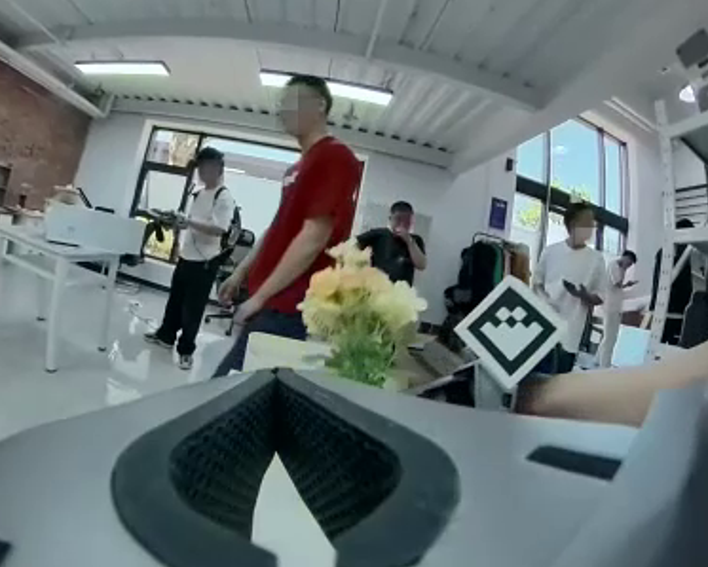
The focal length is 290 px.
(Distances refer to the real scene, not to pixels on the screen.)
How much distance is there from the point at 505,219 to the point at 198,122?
4898mm

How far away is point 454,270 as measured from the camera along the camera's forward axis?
4.283 metres

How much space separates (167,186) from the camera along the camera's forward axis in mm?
3478

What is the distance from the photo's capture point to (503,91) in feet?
6.877

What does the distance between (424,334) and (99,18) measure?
5.313m

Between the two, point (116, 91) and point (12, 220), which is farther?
point (116, 91)

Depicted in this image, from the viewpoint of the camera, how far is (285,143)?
12.125 ft

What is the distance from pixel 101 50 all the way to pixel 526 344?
410.6 cm

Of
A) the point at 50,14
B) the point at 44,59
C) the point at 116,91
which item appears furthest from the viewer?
the point at 116,91

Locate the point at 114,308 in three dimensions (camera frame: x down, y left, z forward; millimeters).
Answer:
(349, 2350, 2253)

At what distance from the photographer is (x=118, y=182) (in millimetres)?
3082

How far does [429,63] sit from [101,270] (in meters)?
4.074

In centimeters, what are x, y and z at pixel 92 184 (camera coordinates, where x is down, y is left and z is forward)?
(-140.1, 388.6, 295.6)

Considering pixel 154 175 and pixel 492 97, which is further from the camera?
pixel 154 175

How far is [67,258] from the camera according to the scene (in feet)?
3.404

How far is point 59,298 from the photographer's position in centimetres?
105.9

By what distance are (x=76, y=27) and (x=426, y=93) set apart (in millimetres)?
3673

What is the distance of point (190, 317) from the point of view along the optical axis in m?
1.922

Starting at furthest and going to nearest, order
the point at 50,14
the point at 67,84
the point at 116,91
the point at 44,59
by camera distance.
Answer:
the point at 116,91 > the point at 67,84 > the point at 44,59 > the point at 50,14

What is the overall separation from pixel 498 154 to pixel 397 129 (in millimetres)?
1292

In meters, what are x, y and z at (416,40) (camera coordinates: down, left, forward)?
(-1.831, -0.613, 1.819)

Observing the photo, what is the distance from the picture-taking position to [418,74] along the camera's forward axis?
2016 millimetres

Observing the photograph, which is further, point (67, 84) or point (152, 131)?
point (152, 131)
